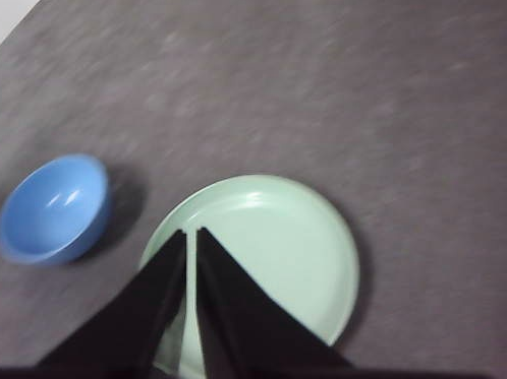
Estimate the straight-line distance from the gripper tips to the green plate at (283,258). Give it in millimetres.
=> 322
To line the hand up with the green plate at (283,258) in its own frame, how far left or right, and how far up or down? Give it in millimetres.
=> 86 right / 188 down
